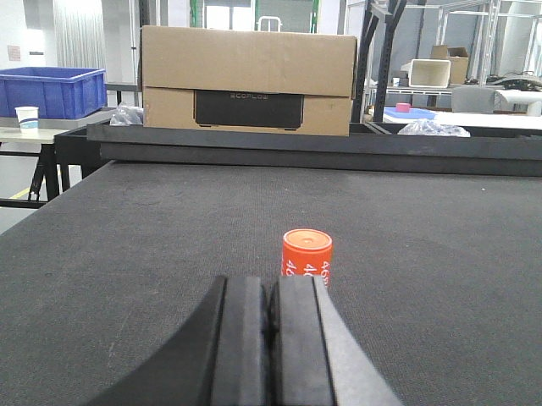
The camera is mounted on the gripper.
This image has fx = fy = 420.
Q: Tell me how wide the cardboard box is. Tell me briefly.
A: The cardboard box: about 203 mm.
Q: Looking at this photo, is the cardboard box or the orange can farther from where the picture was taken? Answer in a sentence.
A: The cardboard box is further away.
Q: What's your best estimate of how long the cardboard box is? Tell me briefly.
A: Looks like 439 mm.
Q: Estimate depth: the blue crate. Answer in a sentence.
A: The blue crate sits about 1292 mm away.
